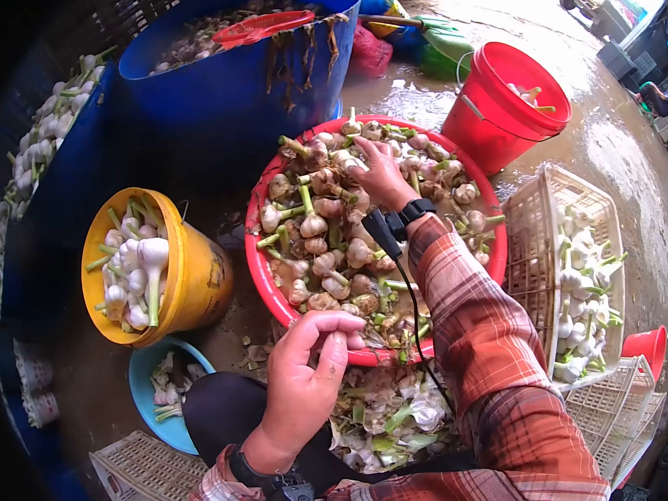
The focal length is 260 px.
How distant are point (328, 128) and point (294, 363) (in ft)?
1.888

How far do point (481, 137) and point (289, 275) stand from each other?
62.8 cm

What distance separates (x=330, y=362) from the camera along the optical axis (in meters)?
0.197

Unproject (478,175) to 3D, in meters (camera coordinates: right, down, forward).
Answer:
(0.371, -0.200, 0.574)

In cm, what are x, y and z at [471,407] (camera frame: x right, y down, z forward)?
(12.4, 14.8, 18.1)

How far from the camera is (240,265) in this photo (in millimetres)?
722

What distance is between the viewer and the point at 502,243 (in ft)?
1.712

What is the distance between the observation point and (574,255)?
384 millimetres

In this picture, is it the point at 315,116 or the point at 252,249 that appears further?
the point at 315,116

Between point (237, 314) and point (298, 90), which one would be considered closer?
point (298, 90)

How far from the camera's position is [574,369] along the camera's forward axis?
1.033 feet

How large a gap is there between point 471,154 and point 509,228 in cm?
27.1

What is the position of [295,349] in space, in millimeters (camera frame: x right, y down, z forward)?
(-33, 81, 199)

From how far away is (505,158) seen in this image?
2.113 feet

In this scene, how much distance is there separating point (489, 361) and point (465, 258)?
12.3 cm

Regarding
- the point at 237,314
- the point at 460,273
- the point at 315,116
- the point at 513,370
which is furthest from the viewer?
the point at 237,314

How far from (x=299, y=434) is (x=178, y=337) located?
0.635 meters

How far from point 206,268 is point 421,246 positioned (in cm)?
43.0

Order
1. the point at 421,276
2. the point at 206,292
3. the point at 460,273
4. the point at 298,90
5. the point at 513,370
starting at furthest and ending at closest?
1. the point at 206,292
2. the point at 298,90
3. the point at 421,276
4. the point at 460,273
5. the point at 513,370

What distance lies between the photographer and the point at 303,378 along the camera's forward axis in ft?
0.626

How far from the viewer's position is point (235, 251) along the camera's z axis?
0.734 metres

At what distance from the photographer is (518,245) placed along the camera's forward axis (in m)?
0.560

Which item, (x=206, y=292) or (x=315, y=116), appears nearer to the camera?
(x=206, y=292)
